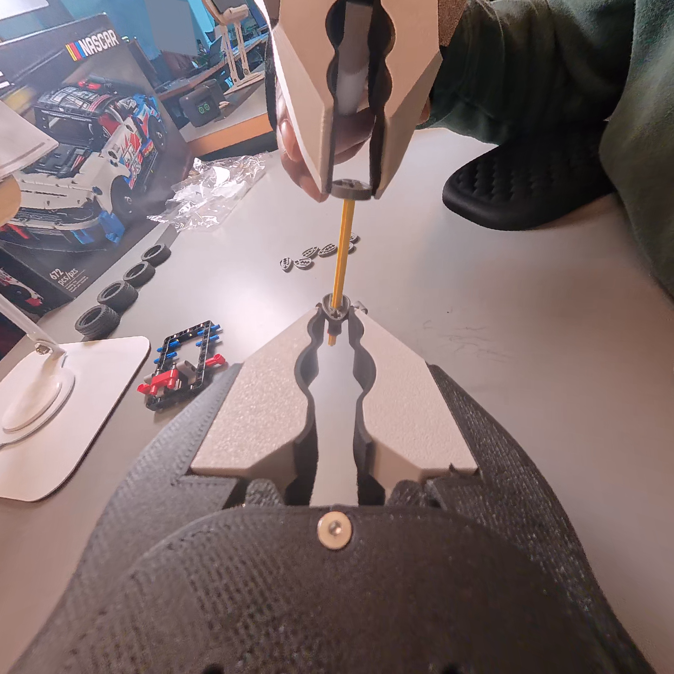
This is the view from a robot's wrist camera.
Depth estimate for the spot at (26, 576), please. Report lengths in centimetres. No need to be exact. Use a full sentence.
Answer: The distance from the camera to the spot at (26, 576) is 20 cm.
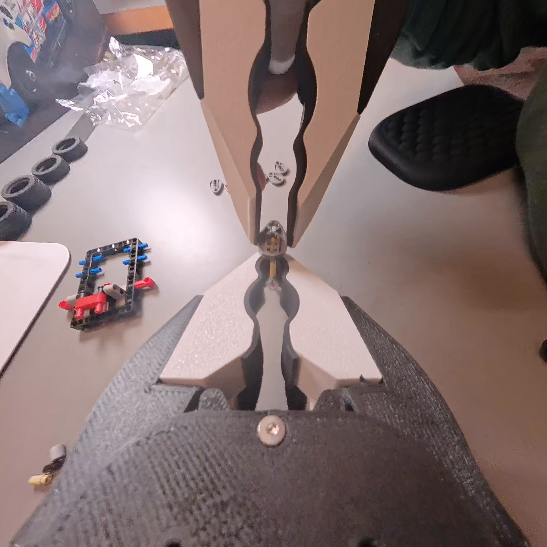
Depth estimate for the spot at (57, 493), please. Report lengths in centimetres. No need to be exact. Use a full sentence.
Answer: The distance from the camera to the spot at (57, 493) is 4 cm.
